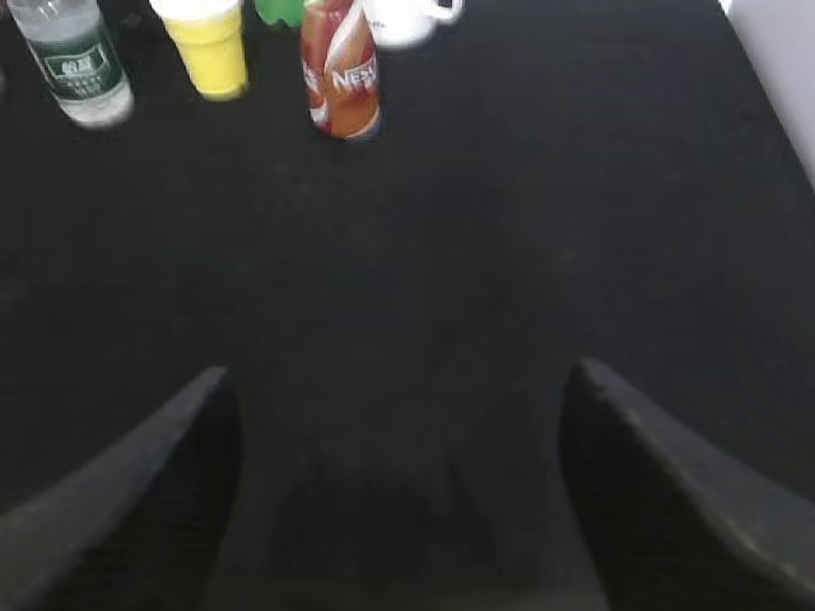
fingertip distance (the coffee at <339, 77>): 35.8cm
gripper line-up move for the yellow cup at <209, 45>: 14.3cm to the left, then 3.9cm up
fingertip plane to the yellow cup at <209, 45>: 42.5cm
